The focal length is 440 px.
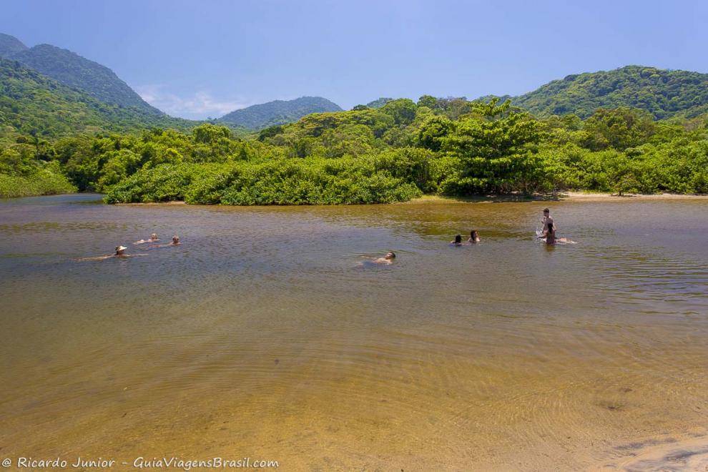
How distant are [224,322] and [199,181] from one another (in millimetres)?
33230

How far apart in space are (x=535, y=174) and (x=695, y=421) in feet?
95.7

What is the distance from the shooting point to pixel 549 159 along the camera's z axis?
32.4 m

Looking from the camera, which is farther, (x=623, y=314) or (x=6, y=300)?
(x=6, y=300)

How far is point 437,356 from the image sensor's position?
251 inches

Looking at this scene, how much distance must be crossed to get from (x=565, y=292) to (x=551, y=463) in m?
6.18

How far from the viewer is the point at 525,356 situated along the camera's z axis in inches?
247

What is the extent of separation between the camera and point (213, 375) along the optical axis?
19.8 feet

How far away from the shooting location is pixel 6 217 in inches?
1166

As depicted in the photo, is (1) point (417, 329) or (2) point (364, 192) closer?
(1) point (417, 329)

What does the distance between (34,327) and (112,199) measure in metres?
36.2

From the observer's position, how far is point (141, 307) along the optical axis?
9.30 meters

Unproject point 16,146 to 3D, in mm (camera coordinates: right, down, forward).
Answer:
(-50660, -13349, 66188)

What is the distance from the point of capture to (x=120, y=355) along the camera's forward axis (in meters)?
6.82

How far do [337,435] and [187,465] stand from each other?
4.78 feet

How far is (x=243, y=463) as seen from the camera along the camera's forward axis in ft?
13.7

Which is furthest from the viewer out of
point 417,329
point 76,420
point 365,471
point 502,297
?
point 502,297

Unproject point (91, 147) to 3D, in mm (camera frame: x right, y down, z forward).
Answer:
(-38584, -12966, 64812)

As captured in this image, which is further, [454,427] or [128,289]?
[128,289]

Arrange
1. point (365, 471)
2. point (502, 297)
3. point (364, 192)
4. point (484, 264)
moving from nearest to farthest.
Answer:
point (365, 471) → point (502, 297) → point (484, 264) → point (364, 192)

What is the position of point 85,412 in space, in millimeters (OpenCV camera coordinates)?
(-3148, 2067, 5176)

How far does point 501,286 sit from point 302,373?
19.2ft

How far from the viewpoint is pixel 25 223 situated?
25.6 meters
